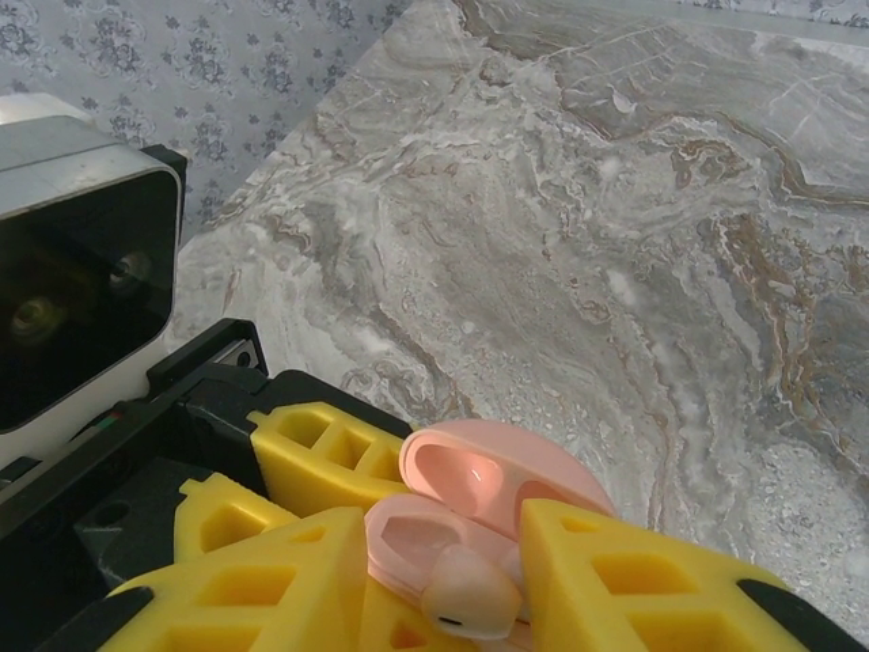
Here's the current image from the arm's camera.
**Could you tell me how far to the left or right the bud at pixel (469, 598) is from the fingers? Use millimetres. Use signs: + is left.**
-5

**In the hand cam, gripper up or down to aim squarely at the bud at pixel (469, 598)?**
down

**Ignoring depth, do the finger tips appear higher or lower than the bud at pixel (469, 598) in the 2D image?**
higher

